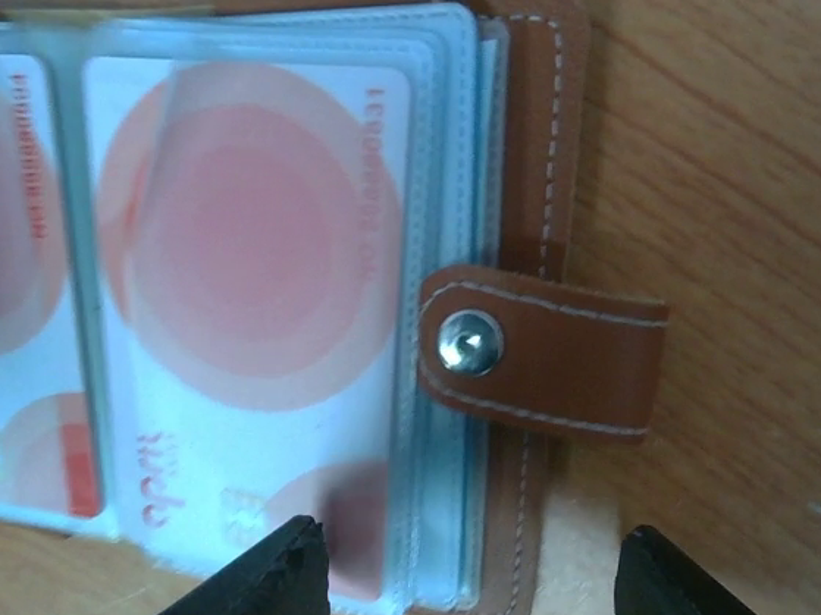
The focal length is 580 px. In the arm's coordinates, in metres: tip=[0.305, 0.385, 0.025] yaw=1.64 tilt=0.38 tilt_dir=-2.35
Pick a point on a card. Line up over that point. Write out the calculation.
Card: at (250, 176)
Going straight down, the gripper lands at: (478, 544)
Error right in the picture ≈ -0.033 m
Error up in the picture ≈ 0.060 m
Picture right, in the arm's axes = (cos(yaw), sin(yaw)) = (cos(1.64), sin(1.64)) = (-0.069, 0.998)
Picture up, in the arm's axes = (-sin(yaw), cos(yaw)) = (-0.998, -0.069)
Move = error right × picture right + error up × picture up = -0.033 × (-0.069, 0.998) + 0.060 × (-0.998, -0.069) = (-0.058, -0.037) m
Goal = tip + move = (0.305, 0.385) + (-0.058, -0.037) = (0.247, 0.348) m
Distance to move = √((-0.058)² + (-0.037)²) = 0.069 m
Lined up to begin with (within 0.02 m)? 0.069 ≥ 0.02, so no
